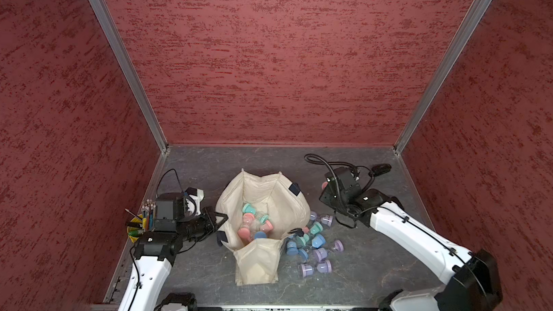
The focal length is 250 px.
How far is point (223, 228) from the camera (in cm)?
73.3
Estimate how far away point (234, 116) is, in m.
1.127
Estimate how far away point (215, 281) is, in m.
0.832
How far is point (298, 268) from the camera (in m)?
0.856
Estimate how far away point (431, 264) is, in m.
0.466
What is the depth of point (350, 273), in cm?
85.4
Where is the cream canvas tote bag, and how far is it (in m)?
(272, 194), 0.965 m
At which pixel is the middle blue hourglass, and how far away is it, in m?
(318, 240), 0.894 m
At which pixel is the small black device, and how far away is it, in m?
(377, 170), 1.098 m
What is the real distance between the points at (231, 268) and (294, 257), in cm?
22.6
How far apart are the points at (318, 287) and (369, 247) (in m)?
0.257
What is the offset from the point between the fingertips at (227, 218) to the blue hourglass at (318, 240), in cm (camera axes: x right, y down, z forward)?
30.8, 11.0, 13.5
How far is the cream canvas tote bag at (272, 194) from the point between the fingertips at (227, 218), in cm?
25.5
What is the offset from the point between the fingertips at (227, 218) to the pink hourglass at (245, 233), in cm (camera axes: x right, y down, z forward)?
4.4, 7.6, 11.2
